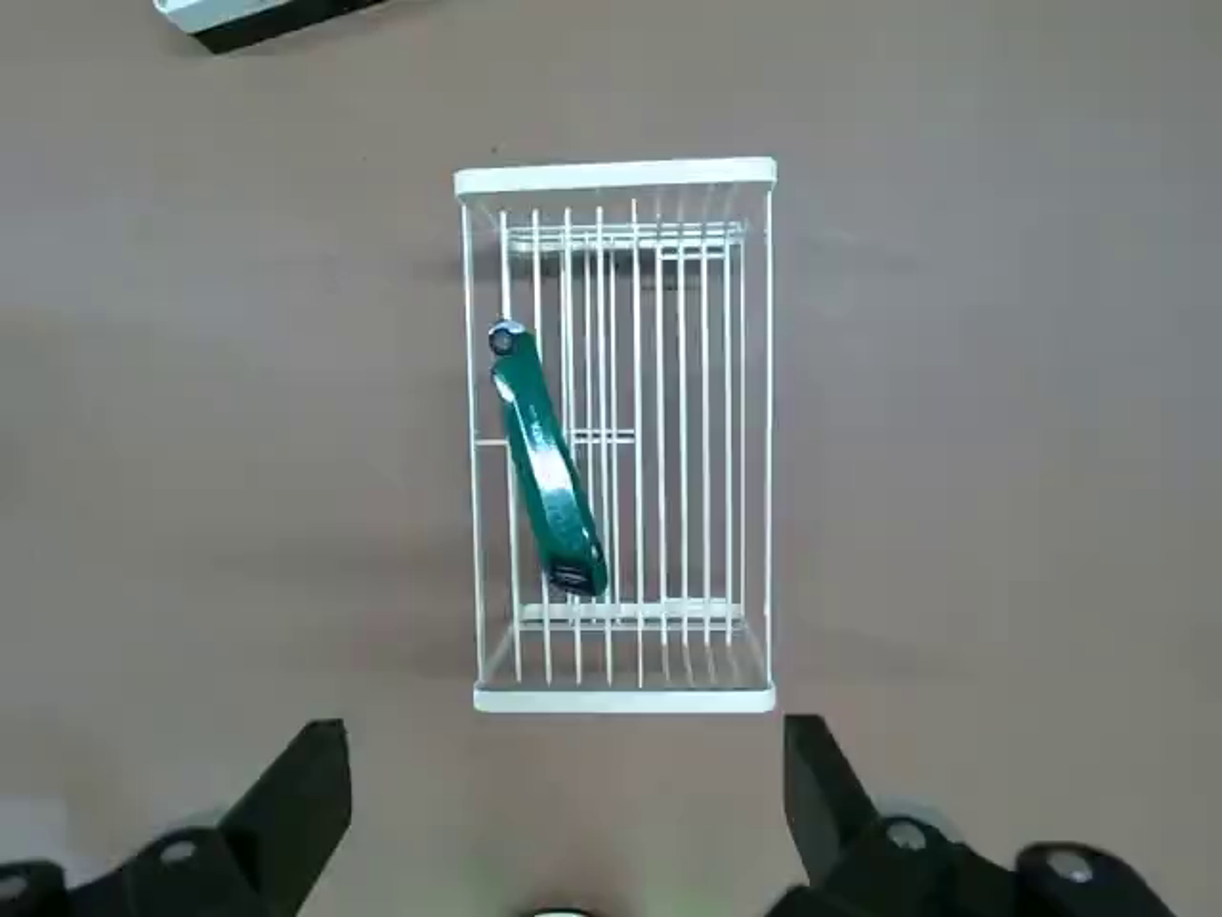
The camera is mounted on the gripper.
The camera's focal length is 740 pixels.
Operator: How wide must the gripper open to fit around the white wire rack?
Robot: approximately 24.0 cm
